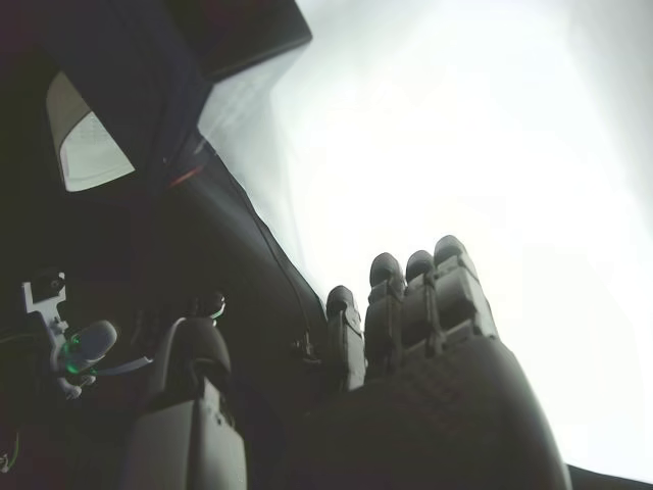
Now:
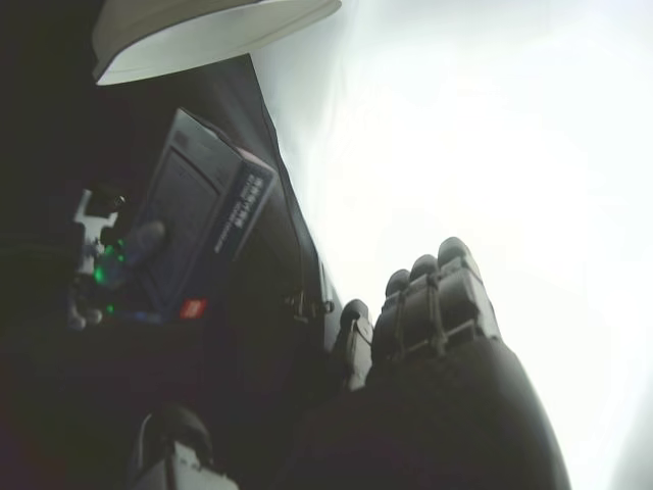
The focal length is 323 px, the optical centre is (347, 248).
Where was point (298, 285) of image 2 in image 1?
[304, 328]
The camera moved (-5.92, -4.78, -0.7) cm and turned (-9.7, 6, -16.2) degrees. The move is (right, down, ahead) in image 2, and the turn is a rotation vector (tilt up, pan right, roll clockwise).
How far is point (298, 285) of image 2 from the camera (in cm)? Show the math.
Match in image 1: (304, 328)
Lens distortion: small
Corrected for the turn = (304, 328) rotated by (9.7, -6, 16.2) degrees = (258, 254)
Parallax in x = 258 - 298 = -40 px
Pixels from centre = 258 - 347 = -89 px
Depth = (focal length · move right - pixels from centre · move ahead) / parallax = (323 · (-5.92) - (-89) · (-0.7)) / (-40) = (-1912.16 - 62.3) / (-40) = -1974.46 / (-40) = 49.4 cm
